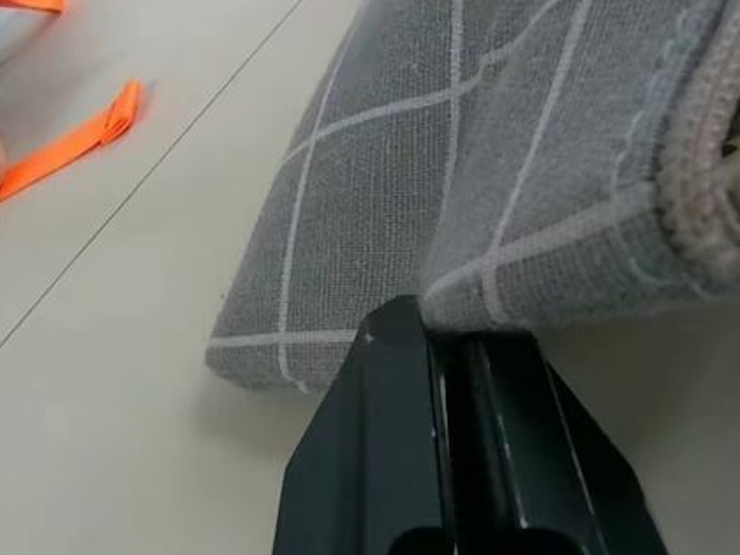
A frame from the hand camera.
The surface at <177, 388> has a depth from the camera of 180 mm.
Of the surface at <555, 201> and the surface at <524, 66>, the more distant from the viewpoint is the surface at <524, 66>.
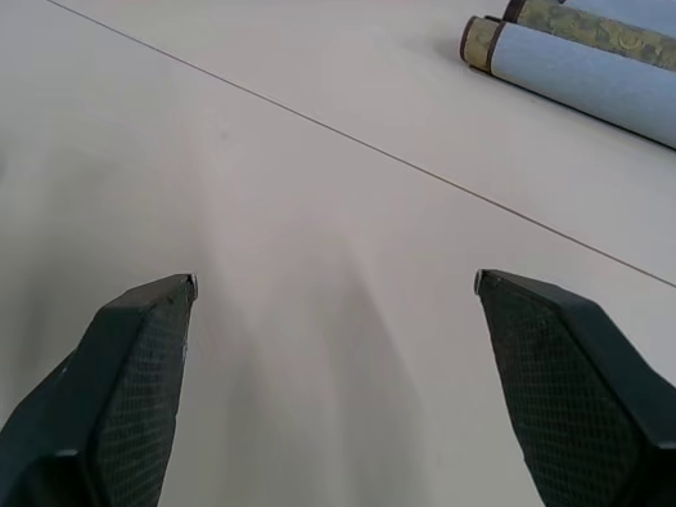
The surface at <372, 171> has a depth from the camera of 221 mm.
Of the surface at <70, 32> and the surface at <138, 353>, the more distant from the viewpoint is the surface at <70, 32>.
